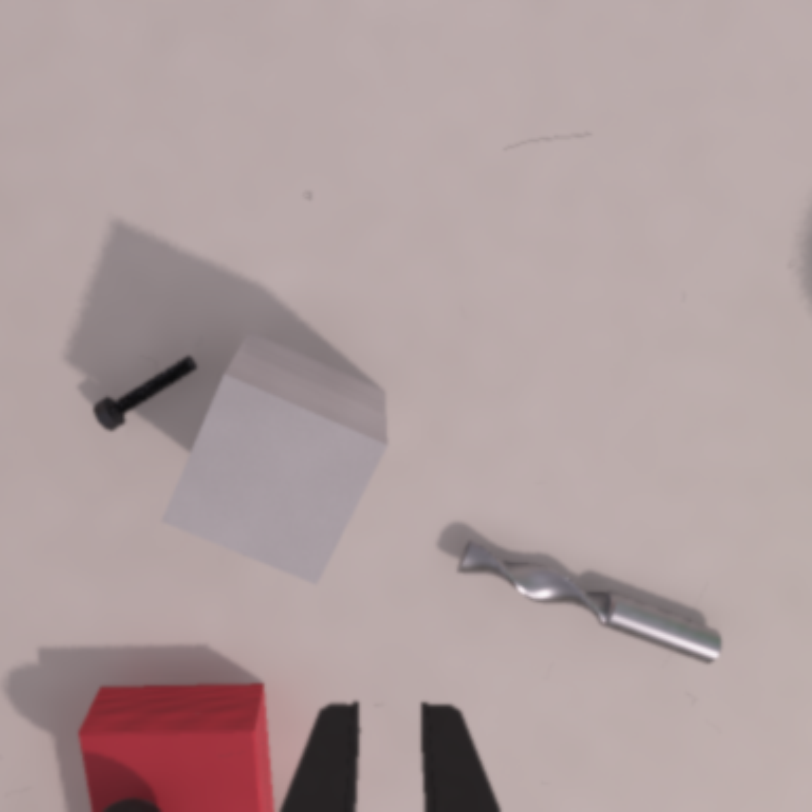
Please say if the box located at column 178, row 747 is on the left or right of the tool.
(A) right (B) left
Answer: B
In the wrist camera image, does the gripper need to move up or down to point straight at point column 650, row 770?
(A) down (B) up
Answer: A
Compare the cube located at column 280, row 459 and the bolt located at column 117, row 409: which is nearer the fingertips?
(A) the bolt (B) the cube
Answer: B
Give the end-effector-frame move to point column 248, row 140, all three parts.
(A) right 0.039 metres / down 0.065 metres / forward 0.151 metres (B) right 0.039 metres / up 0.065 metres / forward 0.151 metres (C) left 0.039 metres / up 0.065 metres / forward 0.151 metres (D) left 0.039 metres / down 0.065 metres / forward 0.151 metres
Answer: C
